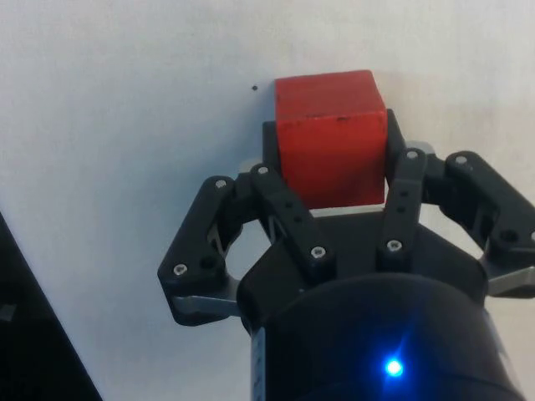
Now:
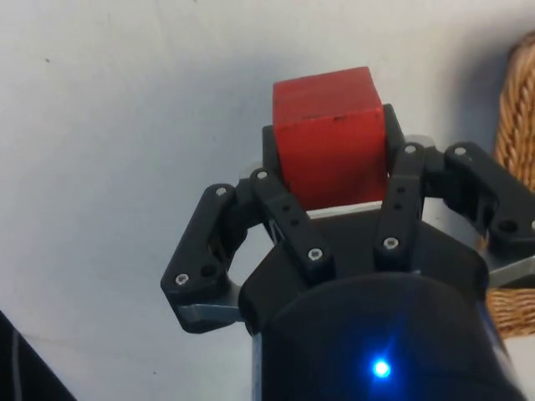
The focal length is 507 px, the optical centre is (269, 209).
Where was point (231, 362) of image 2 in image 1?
out of view
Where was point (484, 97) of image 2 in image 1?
out of view
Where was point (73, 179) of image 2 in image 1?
out of view
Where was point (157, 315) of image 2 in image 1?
out of view
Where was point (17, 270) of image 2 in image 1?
out of view
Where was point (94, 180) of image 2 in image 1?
out of view
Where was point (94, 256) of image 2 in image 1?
out of view
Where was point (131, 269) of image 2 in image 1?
out of view
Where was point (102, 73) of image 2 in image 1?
hidden
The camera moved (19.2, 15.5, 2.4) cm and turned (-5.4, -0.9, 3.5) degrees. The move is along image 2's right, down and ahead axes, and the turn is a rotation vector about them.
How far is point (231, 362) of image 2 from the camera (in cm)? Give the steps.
In image 1: out of view, so can't triangulate
Depth by eye ≈ 61.4 cm
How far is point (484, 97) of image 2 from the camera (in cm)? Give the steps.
In image 1: out of view, so can't triangulate
Depth by eye ≈ 37.8 cm
